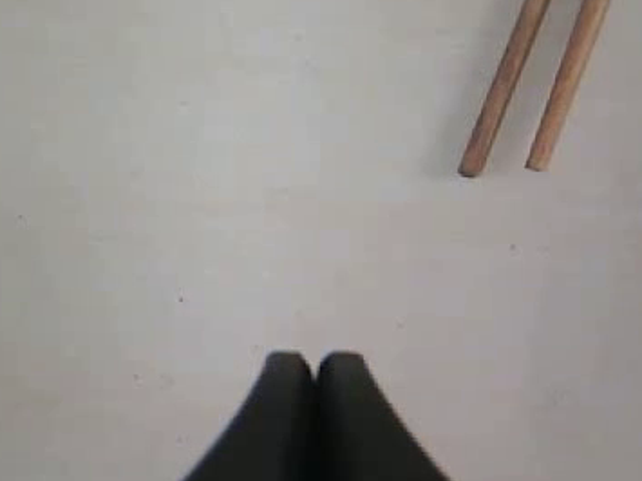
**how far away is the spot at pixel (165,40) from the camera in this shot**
Its depth is about 28.4 centimetres.

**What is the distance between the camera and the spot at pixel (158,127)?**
Close to 28.8 centimetres.

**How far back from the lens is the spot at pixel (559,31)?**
Close to 26.4 centimetres.

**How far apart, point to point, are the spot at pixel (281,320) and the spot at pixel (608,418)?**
I'd say 10.3 centimetres.

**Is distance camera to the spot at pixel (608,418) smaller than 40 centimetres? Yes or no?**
yes

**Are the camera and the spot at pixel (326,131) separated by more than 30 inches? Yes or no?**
no

